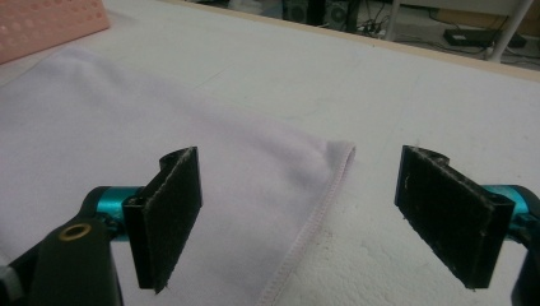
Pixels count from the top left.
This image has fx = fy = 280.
Q1. How far from the camera would you say the pink basket is? Reply in plain English.
A1. It's about 38.6 cm away.

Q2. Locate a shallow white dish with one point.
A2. There isn't a shallow white dish in this view.

Q3. how about the surface at x=254, y=128, is it farther than 16 cm from the camera
Answer yes or no.
A3. yes

Q4. I need to know: is the surface at x=446, y=125 over 44 cm from the camera? Answer yes or no.
A4. no

Q5. Point to a pale lilac towel.
A5. x=127, y=147

